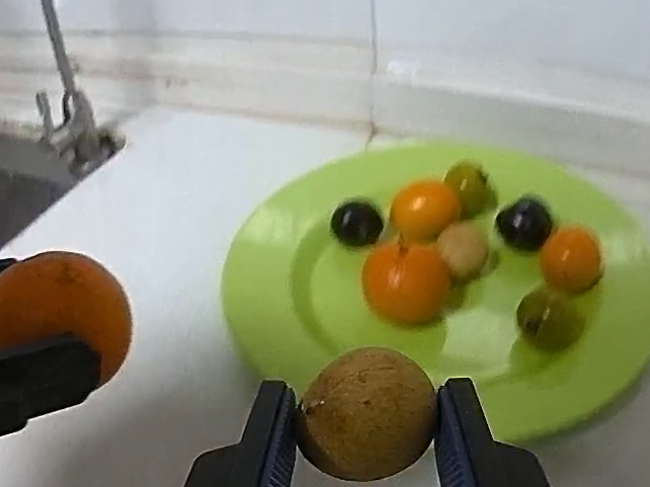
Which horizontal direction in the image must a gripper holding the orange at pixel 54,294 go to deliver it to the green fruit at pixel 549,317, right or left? right
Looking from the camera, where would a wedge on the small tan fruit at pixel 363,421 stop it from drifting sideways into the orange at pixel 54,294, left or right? left
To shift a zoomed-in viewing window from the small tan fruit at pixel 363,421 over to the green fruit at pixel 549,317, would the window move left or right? right
